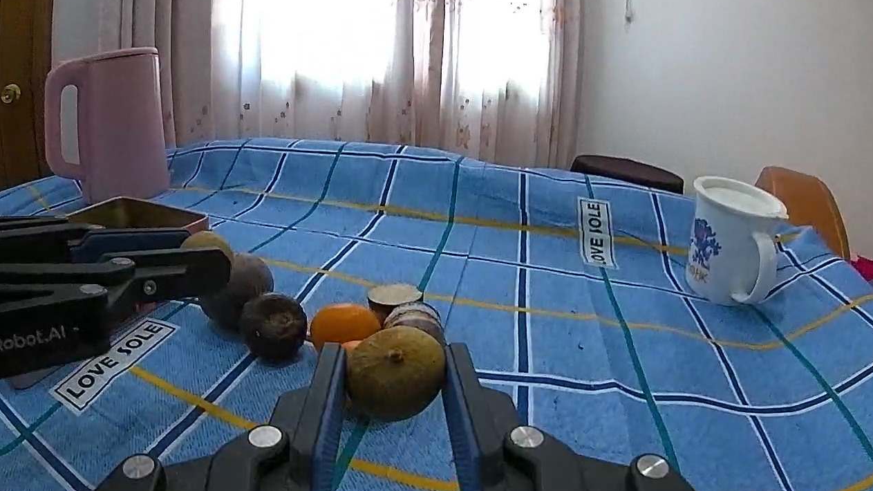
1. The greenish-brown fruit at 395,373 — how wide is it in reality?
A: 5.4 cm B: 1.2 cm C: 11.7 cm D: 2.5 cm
D: 2.5 cm
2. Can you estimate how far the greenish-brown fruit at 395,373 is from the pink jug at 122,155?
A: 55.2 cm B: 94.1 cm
A: 55.2 cm
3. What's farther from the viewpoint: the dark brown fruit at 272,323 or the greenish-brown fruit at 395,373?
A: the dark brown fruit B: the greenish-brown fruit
A: the dark brown fruit
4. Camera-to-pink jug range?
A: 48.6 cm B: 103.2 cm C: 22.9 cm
A: 48.6 cm
